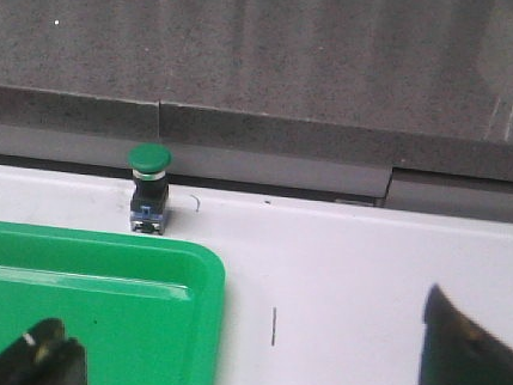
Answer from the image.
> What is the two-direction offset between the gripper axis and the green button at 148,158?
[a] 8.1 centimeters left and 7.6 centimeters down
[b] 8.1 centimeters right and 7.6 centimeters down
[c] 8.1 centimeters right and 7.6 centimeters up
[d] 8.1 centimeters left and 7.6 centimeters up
a
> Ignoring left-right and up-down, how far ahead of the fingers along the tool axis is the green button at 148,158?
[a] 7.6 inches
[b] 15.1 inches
b
